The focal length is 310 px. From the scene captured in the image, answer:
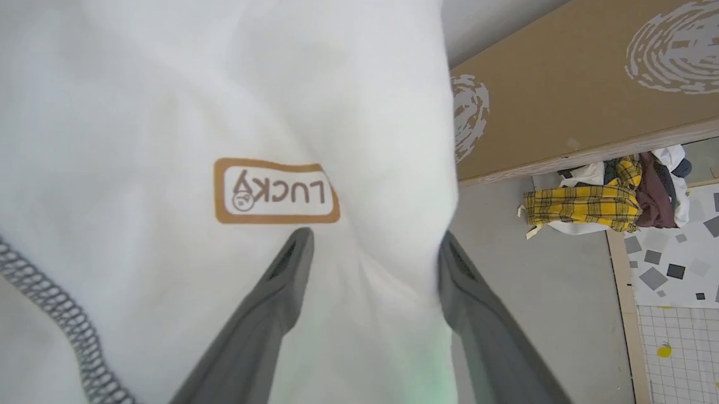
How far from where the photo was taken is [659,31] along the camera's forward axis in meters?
0.38

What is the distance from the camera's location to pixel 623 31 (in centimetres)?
41.0

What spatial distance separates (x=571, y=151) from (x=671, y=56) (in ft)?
0.56

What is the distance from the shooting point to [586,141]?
0.46 metres

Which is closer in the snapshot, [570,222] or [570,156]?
[570,156]

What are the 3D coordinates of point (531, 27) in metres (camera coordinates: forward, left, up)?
(0.501, -0.289, 0.294)

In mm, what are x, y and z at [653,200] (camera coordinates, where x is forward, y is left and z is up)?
(825, -829, 4)

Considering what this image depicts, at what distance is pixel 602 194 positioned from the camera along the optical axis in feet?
2.69

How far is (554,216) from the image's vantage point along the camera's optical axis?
0.88m

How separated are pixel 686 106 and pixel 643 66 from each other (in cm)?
7.6

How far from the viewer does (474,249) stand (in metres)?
0.81

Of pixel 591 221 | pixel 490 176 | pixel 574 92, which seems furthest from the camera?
pixel 591 221

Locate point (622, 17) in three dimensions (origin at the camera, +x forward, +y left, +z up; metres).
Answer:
(0.408, -0.373, 0.262)

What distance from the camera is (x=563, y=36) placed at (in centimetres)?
46.6

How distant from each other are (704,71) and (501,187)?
0.57 meters

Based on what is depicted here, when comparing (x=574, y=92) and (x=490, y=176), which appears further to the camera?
(x=490, y=176)

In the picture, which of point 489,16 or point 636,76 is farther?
point 489,16

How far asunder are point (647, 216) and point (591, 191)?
8.23 inches

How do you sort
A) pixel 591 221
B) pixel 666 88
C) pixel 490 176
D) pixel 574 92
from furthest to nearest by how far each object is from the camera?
pixel 591 221 → pixel 490 176 → pixel 574 92 → pixel 666 88

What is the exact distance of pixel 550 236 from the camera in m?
1.04

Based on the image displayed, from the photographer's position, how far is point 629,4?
0.40 m

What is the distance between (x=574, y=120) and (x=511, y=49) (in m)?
0.17

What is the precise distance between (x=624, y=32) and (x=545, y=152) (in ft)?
0.64
